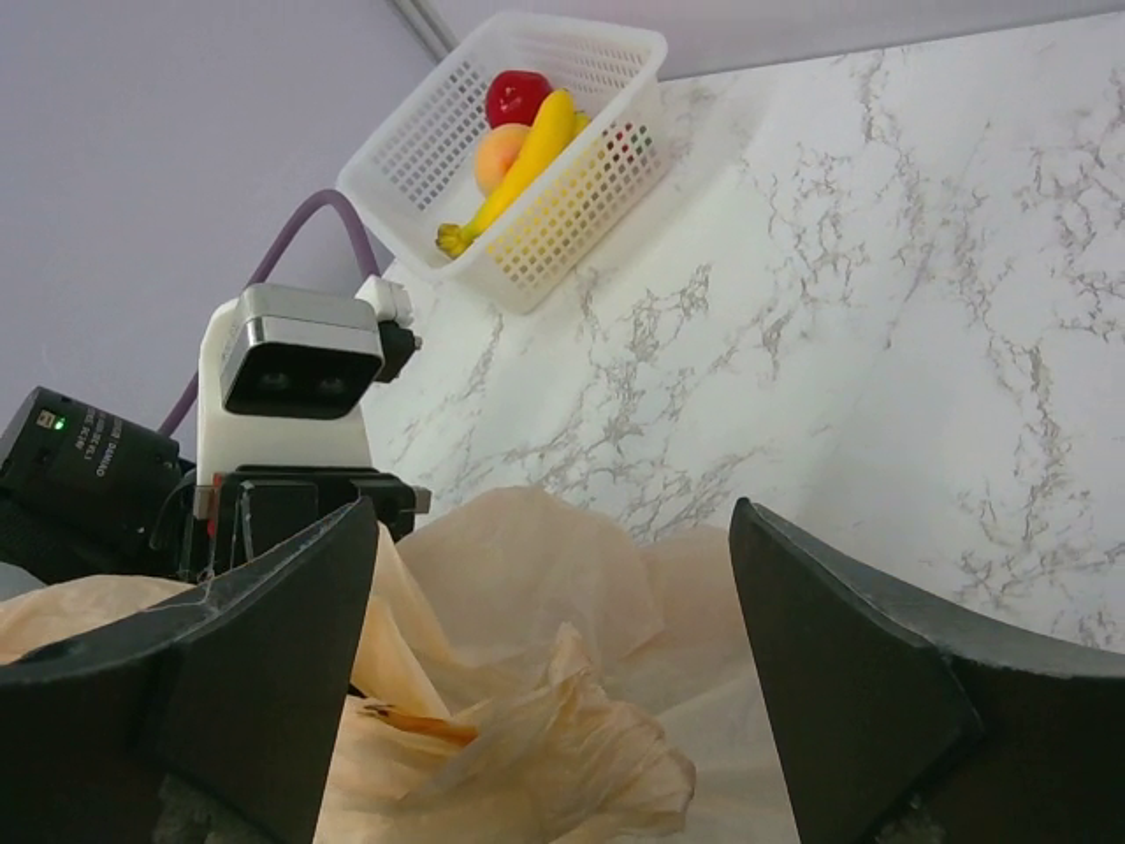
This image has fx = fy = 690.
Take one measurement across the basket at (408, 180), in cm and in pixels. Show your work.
Actual size: about 26.1 cm
Edges: (410, 266), (637, 30)
Size in pixels = sqrt((637 - 410)^2 + (266 - 30)^2) = 327 px
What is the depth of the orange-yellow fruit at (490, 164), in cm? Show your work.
Actual size: about 6.3 cm
Edges: (479, 187), (511, 124)
Size in pixels = sqrt((511 - 479)^2 + (187 - 124)^2) = 71 px
Distance from the camera = focal length * actual size / size in pixels = 690 * 6.3 / 71 = 61.2 cm
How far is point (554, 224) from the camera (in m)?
0.554
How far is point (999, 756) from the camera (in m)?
0.059
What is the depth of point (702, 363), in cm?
47.5
